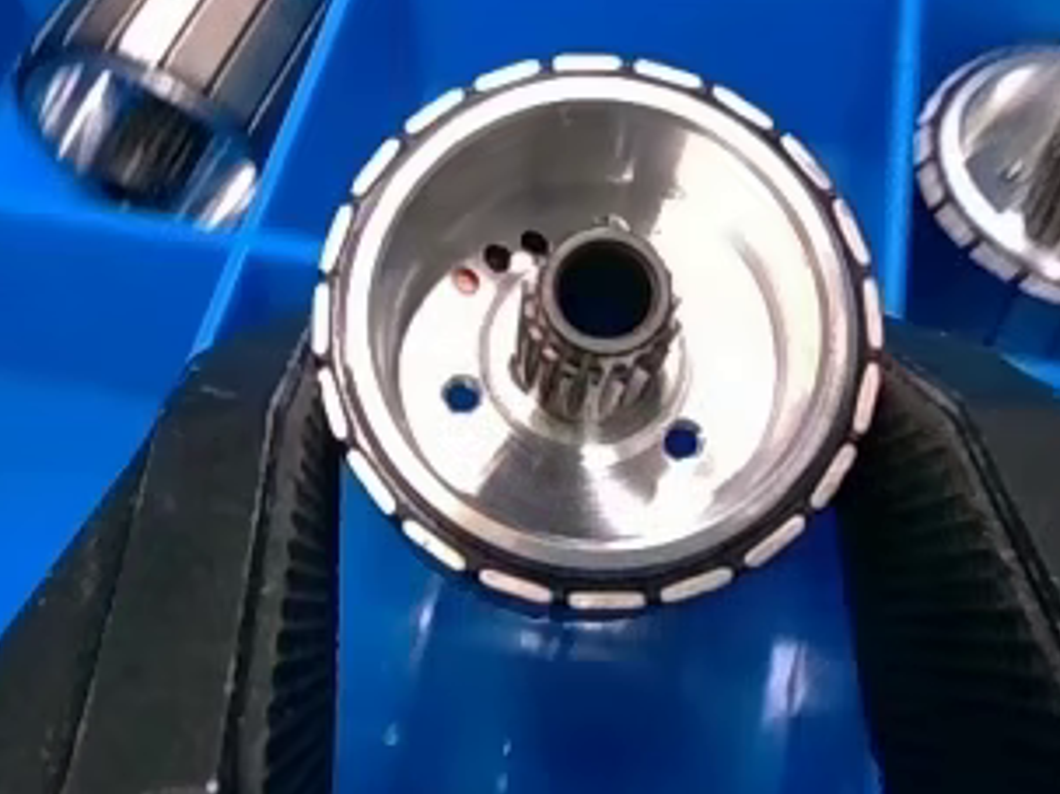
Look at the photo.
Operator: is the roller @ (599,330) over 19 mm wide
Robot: Yes.
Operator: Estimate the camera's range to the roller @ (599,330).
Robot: 9.5 cm.
